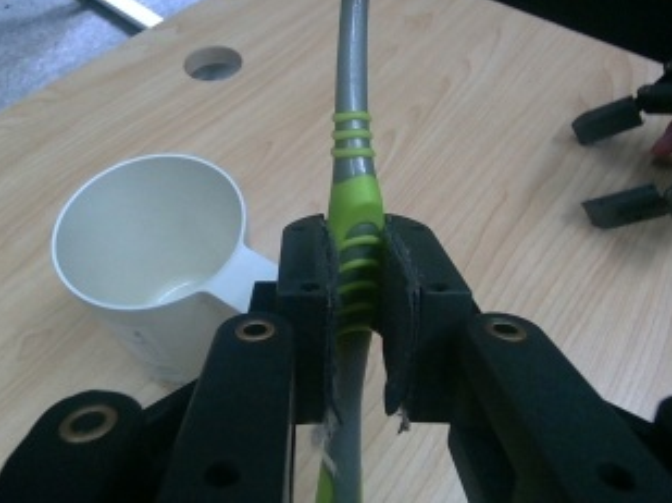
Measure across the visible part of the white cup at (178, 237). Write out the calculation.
Physical size: about 7.3 cm
Edges: (104, 315), (233, 182)
Size in the image = sqrt((233 - 104)^2 + (315 - 182)^2) = 185 px
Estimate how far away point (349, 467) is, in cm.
10.5
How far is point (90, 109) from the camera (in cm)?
36.7
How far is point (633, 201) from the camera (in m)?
0.278
